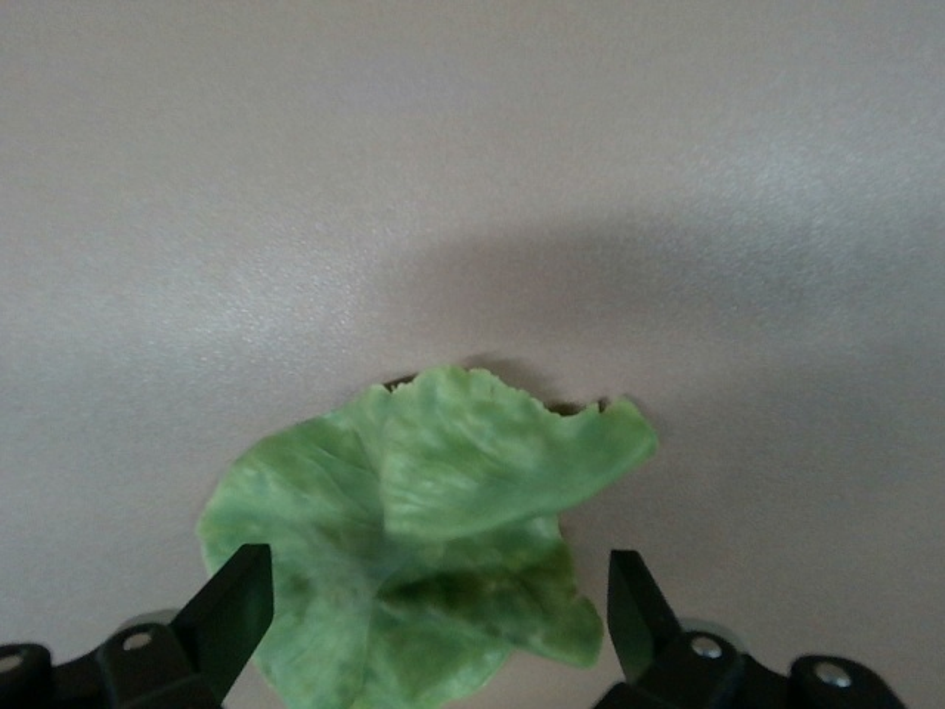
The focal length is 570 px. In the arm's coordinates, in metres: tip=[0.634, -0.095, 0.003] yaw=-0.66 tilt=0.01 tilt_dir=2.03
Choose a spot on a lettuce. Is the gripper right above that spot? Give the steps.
Lettuce: pixel (421, 539)
Going straight down, the gripper lands at: (441, 577)
Gap right in the picture: about -0.004 m
Gap up in the picture: about 0.017 m
Picture right, in the arm's axes = (cos(yaw), sin(yaw)) = (cos(-0.66), sin(-0.66)) = (0.790, -0.613)
Picture up, in the arm's axes = (-sin(yaw), cos(yaw)) = (0.613, 0.790)
Move = gap right * picture right + gap up * picture up = -0.004 * (0.790, -0.613) + 0.017 * (0.613, 0.790) = (0.007, 0.016) m
New position = tip + move = (0.634, -0.095) + (0.007, 0.016) = (0.641, -0.079) m
Distance to move = sqrt(0.007^2 + 0.016^2) = 0.017 m
Lined up (within 0.02 m)? 0.017 < 0.02, so yes
